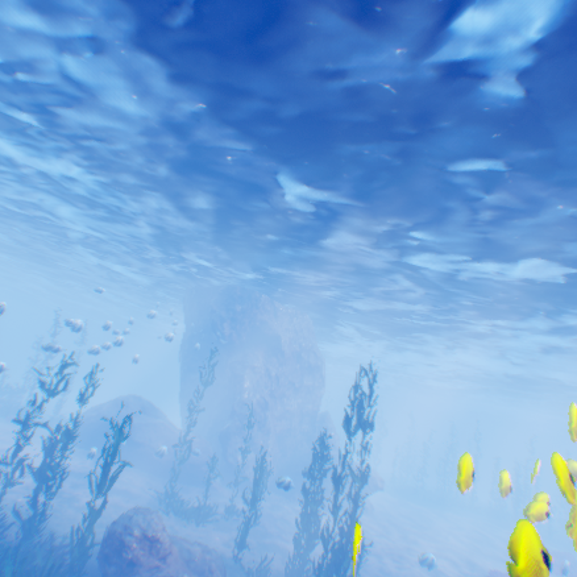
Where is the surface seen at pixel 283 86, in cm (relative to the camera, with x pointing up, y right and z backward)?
(481, -12, -992)

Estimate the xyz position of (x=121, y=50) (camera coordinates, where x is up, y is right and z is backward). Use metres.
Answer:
(5.74, -4.03, -9.99)

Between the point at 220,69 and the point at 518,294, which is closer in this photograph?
the point at 220,69

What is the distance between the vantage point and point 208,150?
13.5 m

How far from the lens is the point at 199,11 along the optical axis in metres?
8.42

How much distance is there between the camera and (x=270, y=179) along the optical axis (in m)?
14.4

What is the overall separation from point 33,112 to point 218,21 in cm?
860

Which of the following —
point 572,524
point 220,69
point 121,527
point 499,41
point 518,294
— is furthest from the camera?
point 518,294

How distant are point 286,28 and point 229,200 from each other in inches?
347

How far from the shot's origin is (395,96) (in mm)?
9460

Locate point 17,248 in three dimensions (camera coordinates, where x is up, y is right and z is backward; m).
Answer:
(3.42, -22.94, -35.21)

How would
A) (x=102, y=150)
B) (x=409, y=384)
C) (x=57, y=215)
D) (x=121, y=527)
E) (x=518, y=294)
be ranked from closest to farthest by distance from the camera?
(x=121, y=527), (x=102, y=150), (x=518, y=294), (x=57, y=215), (x=409, y=384)

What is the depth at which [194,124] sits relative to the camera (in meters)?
12.2

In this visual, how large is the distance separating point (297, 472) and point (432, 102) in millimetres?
25539

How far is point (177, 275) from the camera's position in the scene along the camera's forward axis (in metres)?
31.4

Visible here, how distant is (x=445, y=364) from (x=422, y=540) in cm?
1868

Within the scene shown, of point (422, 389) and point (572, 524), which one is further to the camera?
point (422, 389)

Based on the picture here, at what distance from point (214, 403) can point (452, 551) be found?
1739 centimetres

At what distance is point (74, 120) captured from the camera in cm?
1353

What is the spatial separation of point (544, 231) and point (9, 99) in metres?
17.6

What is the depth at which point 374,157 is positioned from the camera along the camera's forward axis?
1181 centimetres

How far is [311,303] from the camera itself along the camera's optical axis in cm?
2993

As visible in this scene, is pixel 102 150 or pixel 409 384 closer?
pixel 102 150
